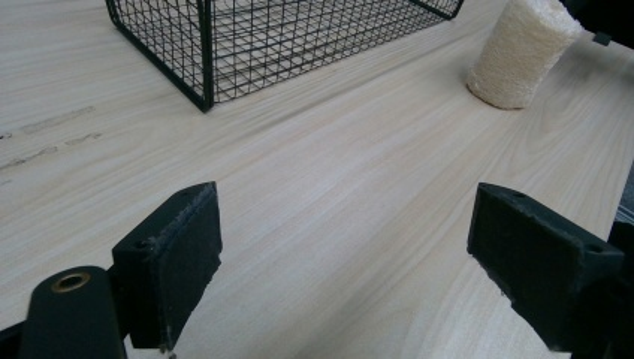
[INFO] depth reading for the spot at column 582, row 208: 23.0 centimetres.
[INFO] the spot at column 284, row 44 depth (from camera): 31.1 centimetres.
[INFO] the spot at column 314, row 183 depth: 20.5 centimetres.
